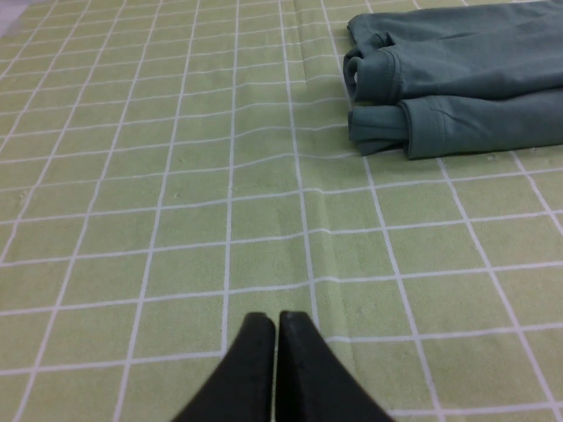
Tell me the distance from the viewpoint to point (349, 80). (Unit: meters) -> 0.419 m from the camera.
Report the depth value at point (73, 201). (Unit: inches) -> Looks like 14.0 in.
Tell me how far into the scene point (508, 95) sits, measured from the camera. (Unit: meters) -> Depth: 0.356 m.
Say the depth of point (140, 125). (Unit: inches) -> The depth is 16.8 in.
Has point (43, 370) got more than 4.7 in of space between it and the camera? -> Yes
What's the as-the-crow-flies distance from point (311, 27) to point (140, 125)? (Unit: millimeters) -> That's roughly 219 mm.
